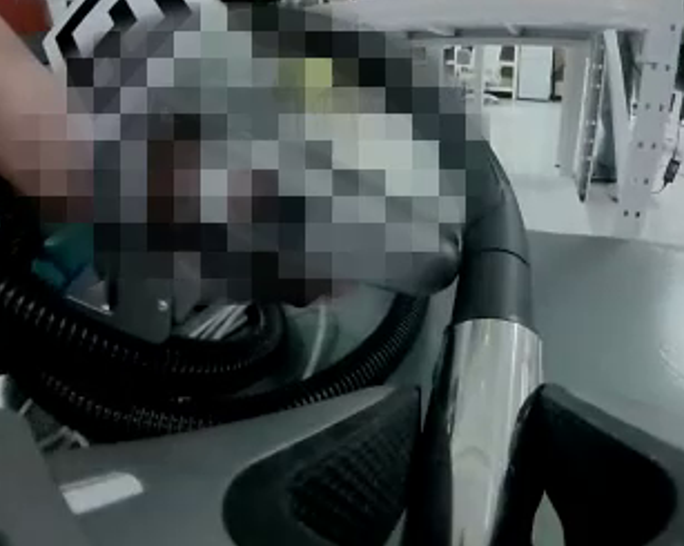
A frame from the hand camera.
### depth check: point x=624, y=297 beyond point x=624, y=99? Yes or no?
no

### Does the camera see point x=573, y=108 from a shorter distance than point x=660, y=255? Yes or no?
no

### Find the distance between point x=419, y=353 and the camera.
12.2 inches

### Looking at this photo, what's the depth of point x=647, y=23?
9.5 inches

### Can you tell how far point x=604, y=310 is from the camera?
11.9 inches

